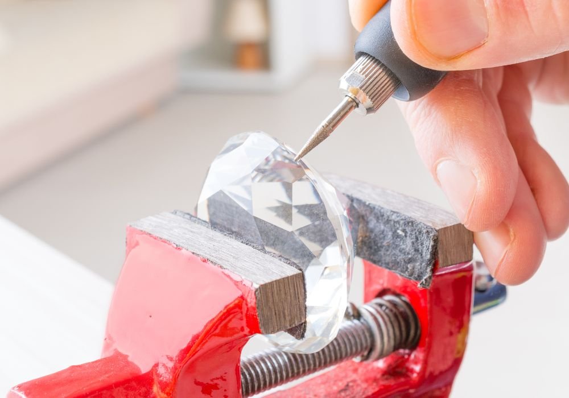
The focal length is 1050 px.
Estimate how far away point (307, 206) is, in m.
0.188
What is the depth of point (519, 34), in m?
0.189
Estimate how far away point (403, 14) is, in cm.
18.8
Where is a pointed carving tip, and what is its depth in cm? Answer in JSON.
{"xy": [313, 142], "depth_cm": 20.3}
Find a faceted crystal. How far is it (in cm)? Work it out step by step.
Location: (284, 226)
Opposite edges: (233, 137), (341, 321)
Span in the image = sqrt((341 - 233)**2 + (321 - 137)**2) = 213 px
Real span ~ 3.8 cm
Depth = focal length * real span / span in the image = 1050 * 3.8 / 213 = 18.7 cm
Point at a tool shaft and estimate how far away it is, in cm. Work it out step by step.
Location: (328, 125)
Opposite edges: (295, 160), (353, 99)
Span in the image = sqrt((353 - 295)**2 + (160 - 99)**2) = 84 px
Real span ~ 1.6 cm
Depth = focal length * real span / span in the image = 1050 * 1.6 / 84 = 20.0 cm
